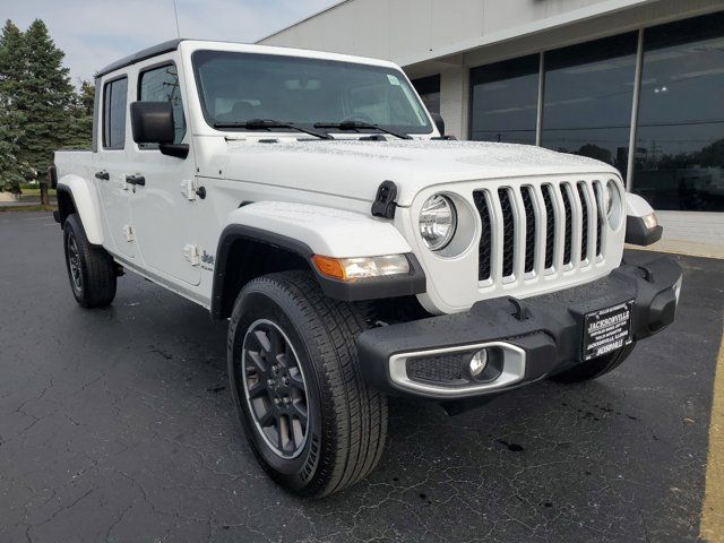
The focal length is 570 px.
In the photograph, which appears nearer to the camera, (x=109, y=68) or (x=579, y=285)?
(x=579, y=285)

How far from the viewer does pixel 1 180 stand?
21297 millimetres

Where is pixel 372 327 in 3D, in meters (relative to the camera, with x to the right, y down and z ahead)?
(0.04, 0.22, 2.22)

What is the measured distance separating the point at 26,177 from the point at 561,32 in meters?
20.5

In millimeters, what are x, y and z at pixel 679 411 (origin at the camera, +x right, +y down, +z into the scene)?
(1786, 787, 3211)

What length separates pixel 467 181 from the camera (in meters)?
2.17

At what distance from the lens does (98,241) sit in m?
4.85

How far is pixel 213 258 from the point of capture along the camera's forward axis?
3.08m

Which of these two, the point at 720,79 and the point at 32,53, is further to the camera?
the point at 32,53

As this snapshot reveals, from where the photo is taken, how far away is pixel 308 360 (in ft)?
6.88

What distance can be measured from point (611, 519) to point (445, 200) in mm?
1429

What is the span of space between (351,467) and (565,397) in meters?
1.73

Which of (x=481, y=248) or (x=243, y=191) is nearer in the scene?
(x=481, y=248)

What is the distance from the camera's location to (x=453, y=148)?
2803mm

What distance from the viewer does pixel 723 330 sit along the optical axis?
15.4ft

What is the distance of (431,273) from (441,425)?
127cm

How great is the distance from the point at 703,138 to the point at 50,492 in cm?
947

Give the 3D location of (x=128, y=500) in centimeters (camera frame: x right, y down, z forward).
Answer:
(-98, 96, 240)

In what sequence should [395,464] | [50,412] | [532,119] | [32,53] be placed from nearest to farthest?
[395,464] → [50,412] → [532,119] → [32,53]

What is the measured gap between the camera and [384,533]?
2.19 m

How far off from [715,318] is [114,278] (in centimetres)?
543

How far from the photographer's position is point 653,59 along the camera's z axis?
9.08 meters

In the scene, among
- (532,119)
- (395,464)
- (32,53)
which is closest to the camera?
(395,464)
